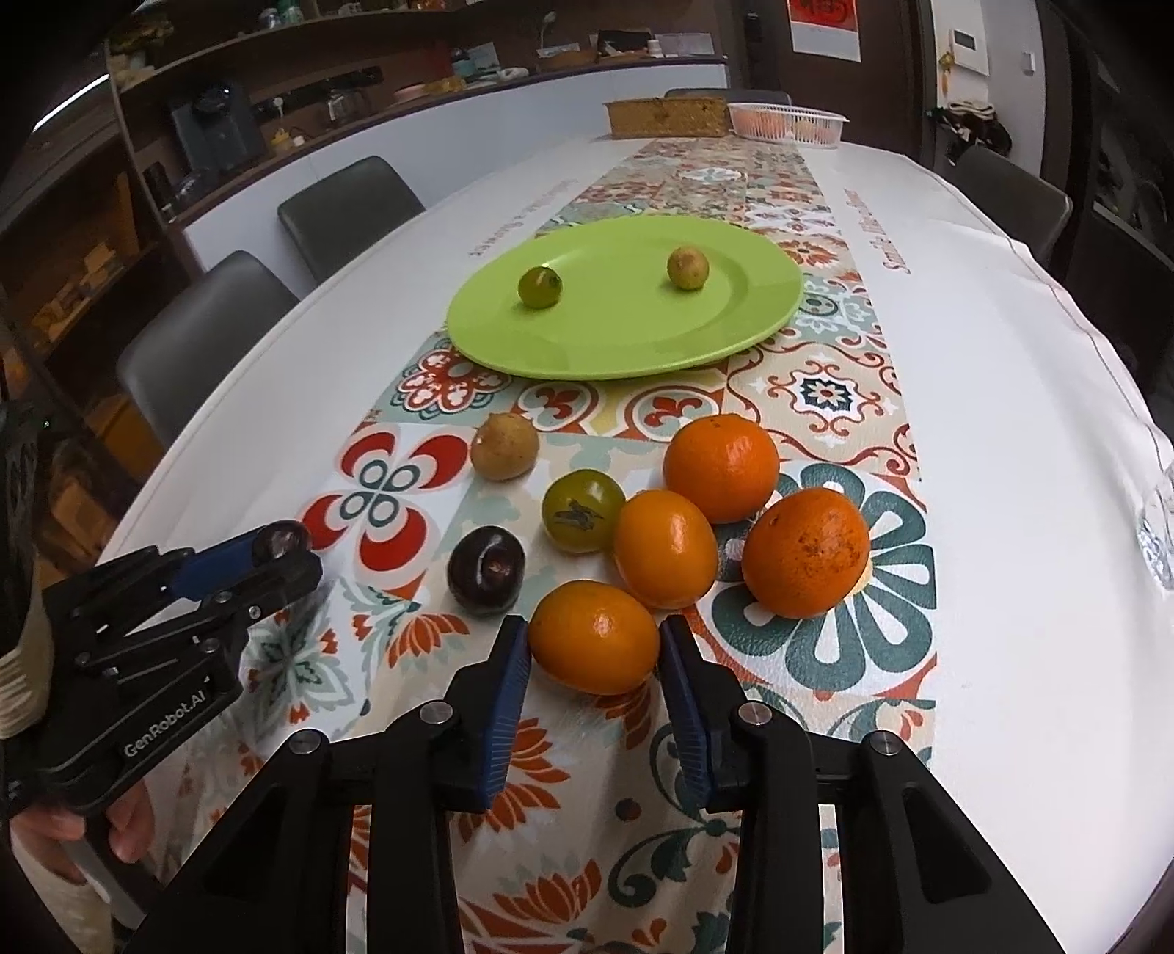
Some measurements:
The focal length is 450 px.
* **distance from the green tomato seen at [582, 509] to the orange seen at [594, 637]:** 0.050m
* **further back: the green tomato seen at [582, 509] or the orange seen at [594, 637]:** The green tomato
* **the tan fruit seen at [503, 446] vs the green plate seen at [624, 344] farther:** The green plate
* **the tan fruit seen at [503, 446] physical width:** 0.027m
